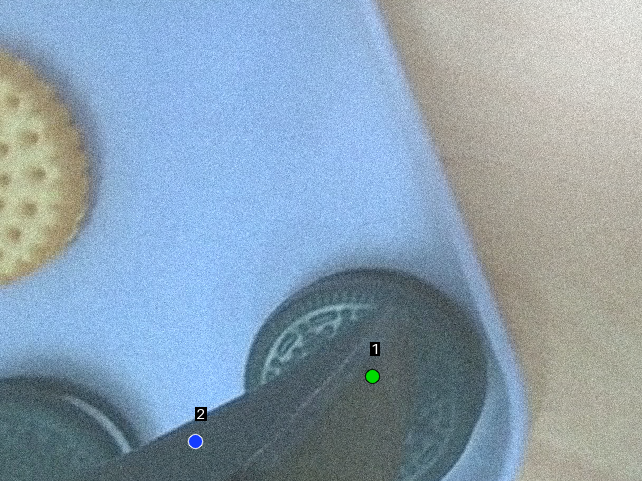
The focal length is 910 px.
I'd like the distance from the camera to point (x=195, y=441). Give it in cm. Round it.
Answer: 10 cm.
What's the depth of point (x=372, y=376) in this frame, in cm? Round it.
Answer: 12 cm.
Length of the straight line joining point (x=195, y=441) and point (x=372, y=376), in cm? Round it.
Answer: 3 cm.
